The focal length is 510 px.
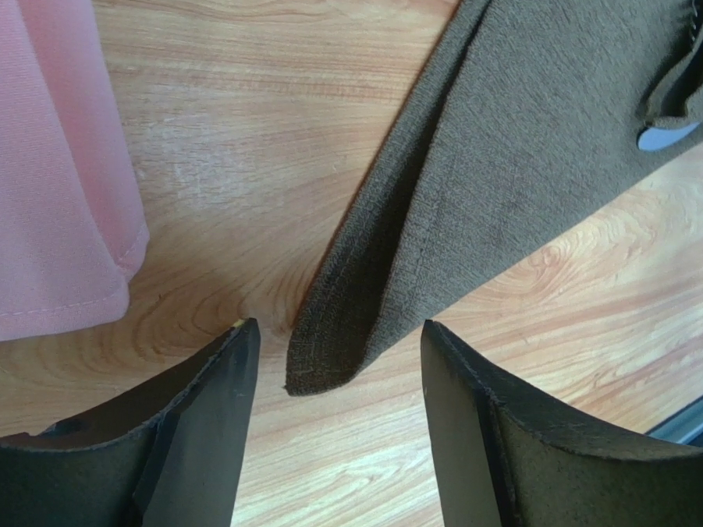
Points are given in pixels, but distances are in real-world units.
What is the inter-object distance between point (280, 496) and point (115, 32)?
15.4 cm

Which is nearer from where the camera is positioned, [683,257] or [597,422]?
[597,422]

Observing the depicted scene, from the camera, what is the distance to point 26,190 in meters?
0.08

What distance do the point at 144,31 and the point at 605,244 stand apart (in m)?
0.25

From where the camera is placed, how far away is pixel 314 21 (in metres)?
0.14

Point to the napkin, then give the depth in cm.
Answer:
(537,124), 20.5 cm

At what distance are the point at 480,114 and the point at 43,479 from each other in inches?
6.75

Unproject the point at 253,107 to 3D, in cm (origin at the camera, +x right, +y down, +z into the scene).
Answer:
(-2.6, -4.2, 13.5)

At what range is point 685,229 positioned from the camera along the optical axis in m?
0.34

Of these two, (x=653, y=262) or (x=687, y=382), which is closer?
(x=653, y=262)

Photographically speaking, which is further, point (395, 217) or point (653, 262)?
point (653, 262)

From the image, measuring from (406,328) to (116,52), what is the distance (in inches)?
4.38

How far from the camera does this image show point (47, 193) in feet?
0.27

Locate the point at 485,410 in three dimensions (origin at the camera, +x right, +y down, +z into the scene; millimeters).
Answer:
(22, 24, 84)

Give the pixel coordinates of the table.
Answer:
[245, 136]

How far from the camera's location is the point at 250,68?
131mm

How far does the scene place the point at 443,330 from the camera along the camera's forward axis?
0.437 ft

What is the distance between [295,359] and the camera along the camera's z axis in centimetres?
15.9

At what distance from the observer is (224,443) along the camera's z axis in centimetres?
10.4
